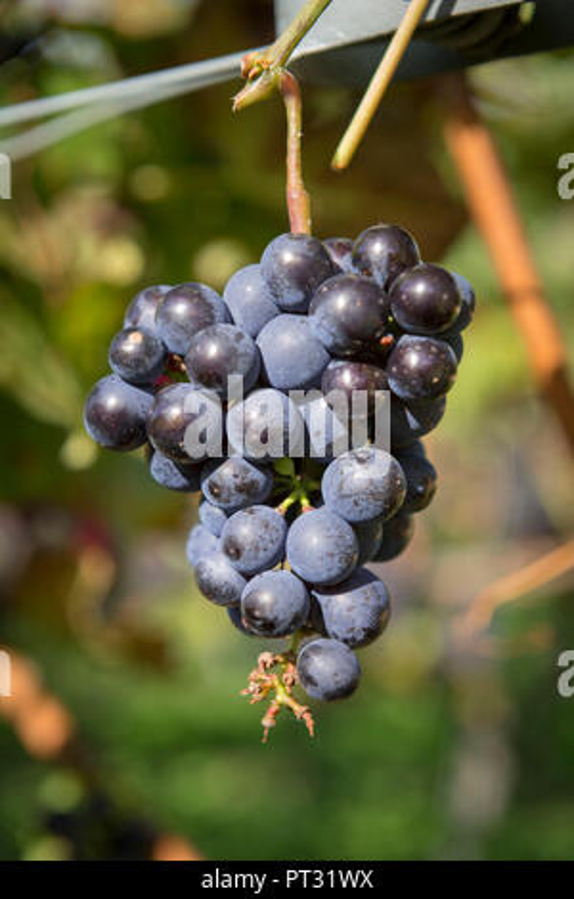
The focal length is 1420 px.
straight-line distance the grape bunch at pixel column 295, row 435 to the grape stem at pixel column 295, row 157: 5.6 cm.
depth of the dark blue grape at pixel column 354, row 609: 30.6 cm.
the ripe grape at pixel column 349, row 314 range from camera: 28.1 cm.
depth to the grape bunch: 29.4 cm.
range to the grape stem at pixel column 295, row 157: 28.8 cm.
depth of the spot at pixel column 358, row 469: 29.5 cm.
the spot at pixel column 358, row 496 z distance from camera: 29.4 cm.
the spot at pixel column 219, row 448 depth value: 30.3 cm.
